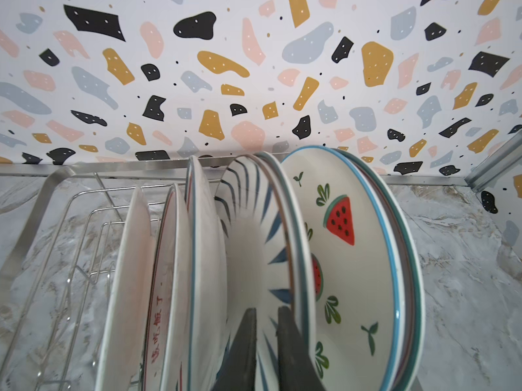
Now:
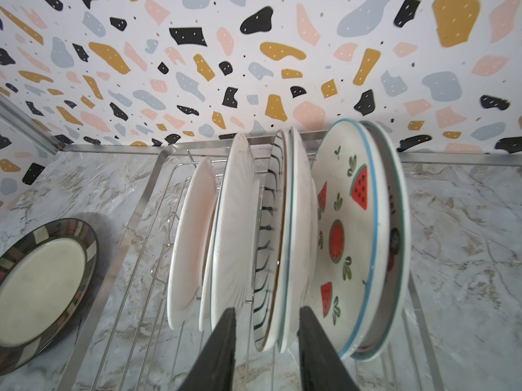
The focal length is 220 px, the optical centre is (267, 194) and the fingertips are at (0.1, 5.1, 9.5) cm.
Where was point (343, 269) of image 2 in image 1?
[325, 310]
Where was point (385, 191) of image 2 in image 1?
[390, 228]
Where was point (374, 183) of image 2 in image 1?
[381, 219]
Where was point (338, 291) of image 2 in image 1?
[322, 336]
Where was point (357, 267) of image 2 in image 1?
[349, 310]
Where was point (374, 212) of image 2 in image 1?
[389, 254]
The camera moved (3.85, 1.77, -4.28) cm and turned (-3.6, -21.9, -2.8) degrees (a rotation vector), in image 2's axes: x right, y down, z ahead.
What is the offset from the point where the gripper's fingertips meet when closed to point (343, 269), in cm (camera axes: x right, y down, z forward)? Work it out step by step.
Match in image 1: (325, 310)
Lens distortion: small
Corrected for the turn = (325, 310) rotated by (3.6, 21.9, 2.8) degrees = (419, 318)
Disparity in x = 419 - 343 = 76 px
Pixels from centre = 419 - 267 = 152 px
Depth = (focal length * move right - pixels from centre * move ahead) / disparity = (220 * 3.85 - 152 * (-4.28)) / 76 = (847 - (-650.56)) / 76 = 1497.56 / 76 = 19.7 cm
Right of the camera ≈ 6.8 cm
Down from the camera ≈ 6.3 cm
Offset = (right, down, depth) - fingertips = (6.8, 6.3, 19.7) - (0.1, 5.1, 9.5) = (6.7, 1.2, 10.2) cm
Would the fingertips close on that exact spot? no
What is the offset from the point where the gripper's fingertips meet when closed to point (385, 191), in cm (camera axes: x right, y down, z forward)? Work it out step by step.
Match in image 1: (390, 228)
Lens distortion: small
Corrected for the turn = (390, 228) rotated by (3.6, 21.9, 2.8) degrees = (534, 235)
Disparity in x = 534 - 385 = 149 px
Pixels from centre = 534 - 267 = 267 px
Depth = (focal length * move right - pixels from centre * move ahead) / disparity = (220 * 3.85 - 267 * (-4.28)) / 149 = (847 - (-1142.76)) / 149 = 1989.76 / 149 = 13.4 cm
Right of the camera = (x - centre x) * depth / focal length = (385 - 267) * 13.4 / 220 = 7.2 cm
Down from the camera = (y - centre y) * depth / focal length = (191 - 194) * 13.4 / 220 = -0.2 cm
Offset = (right, down, depth) - fingertips = (7.2, -0.2, 13.4) - (0.1, 5.1, 9.5) = (7.1, -5.3, 3.9) cm
Would the fingertips close on that exact spot? no
